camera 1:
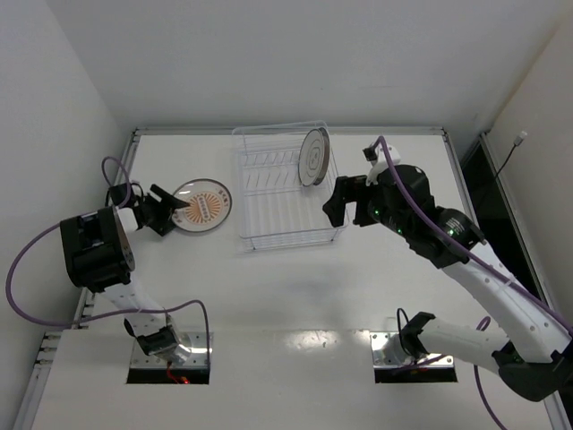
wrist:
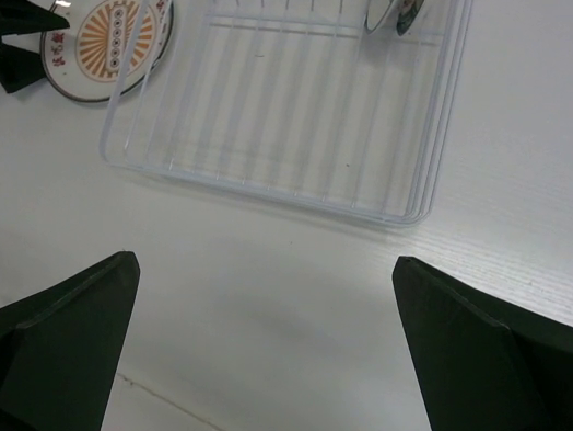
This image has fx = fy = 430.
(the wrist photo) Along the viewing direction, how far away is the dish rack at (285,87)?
Maybe 19.2 inches.
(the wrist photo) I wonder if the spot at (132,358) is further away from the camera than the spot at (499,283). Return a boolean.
true
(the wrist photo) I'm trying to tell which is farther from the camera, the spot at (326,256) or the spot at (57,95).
The spot at (57,95) sits farther back.
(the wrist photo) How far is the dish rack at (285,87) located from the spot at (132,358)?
Estimated: 13.8 inches.
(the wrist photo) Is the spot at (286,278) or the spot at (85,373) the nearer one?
The spot at (85,373), it seems.
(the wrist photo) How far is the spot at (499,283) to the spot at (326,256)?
approx 6.4 inches
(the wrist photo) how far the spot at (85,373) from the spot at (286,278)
About 13.8 inches, straight-line.
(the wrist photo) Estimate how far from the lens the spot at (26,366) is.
The spot at (26,366) sits about 3.2 inches away.
